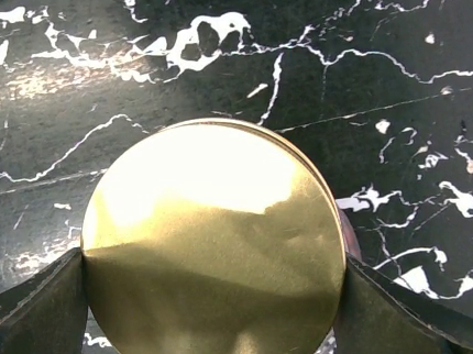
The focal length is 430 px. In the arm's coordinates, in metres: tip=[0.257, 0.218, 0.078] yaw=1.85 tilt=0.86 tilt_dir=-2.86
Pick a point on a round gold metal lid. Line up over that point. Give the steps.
Round gold metal lid: at (213, 247)
Where the gripper would land: (211, 259)
Offset right in the picture ≈ 0.001 m
Offset up in the picture ≈ 0.007 m
Picture right, in the arm's axes = (cos(yaw), sin(yaw)) = (cos(1.85), sin(1.85)) = (-0.276, 0.961)
Picture up, in the arm's axes = (-sin(yaw), cos(yaw)) = (-0.961, -0.276)
Move = offset right × picture right + offset up × picture up = 0.001 × (-0.276, 0.961) + 0.007 × (-0.961, -0.276) = (-0.007, -0.001) m
Target = tip + move = (0.257, 0.218) + (-0.007, -0.001) = (0.250, 0.217) m
Distance to move = √((-0.007)² + (-0.001)²) = 0.007 m
Lined up to begin with (within 0.02 m)? 0.007 < 0.02, so yes
